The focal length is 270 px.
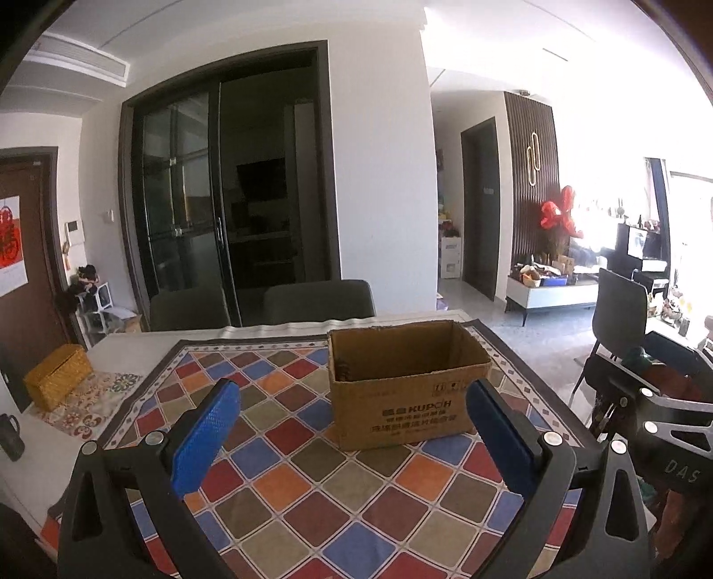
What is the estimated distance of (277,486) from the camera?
32.6 cm

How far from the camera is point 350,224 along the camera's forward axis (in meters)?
1.507

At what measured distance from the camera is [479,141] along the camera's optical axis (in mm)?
2669

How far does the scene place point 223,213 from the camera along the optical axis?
5.069ft

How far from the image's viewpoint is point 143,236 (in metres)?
1.517

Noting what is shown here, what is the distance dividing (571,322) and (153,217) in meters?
3.826

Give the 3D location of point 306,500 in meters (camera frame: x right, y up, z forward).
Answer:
(-0.065, -0.274, 0.305)

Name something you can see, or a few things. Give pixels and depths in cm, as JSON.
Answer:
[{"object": "desk", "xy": [134, 348], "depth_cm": 72.6}]

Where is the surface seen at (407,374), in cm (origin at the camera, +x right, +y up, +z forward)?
(10.5, -13.8, 51.0)

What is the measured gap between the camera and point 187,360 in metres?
0.667

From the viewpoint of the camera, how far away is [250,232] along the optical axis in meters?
1.761

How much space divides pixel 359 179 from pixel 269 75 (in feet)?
3.389

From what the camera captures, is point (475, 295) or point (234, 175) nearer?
point (234, 175)

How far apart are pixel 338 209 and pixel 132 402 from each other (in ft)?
4.396

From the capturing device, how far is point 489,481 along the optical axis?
30.0 centimetres

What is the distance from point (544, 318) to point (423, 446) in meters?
2.701

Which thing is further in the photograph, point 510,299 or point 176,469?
point 510,299

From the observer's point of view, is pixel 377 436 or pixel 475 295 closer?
pixel 377 436
